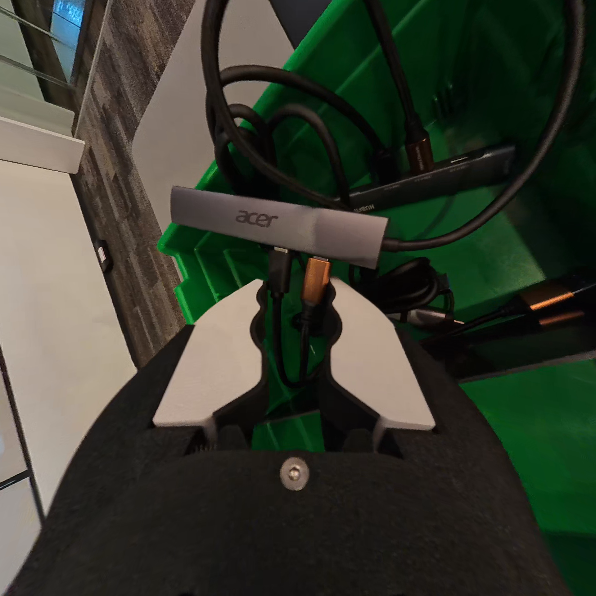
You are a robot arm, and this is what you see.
Between point [572, 170] and point [539, 197], how much farther out is the latter?
A: 3.4 cm B: 7.0 cm
Answer:
A
point [585, 106] vs point [0, 335], which is further away
A: point [585, 106] B: point [0, 335]
Answer:
B
how far away is point [392, 292] from the camera in this shot
A: 30.3 cm B: 58.6 cm C: 15.7 cm D: 113.4 cm
Answer:
C
Does point [26, 124] sit beyond the 100 cm mark from the camera?
A: Yes B: No
Answer:
A
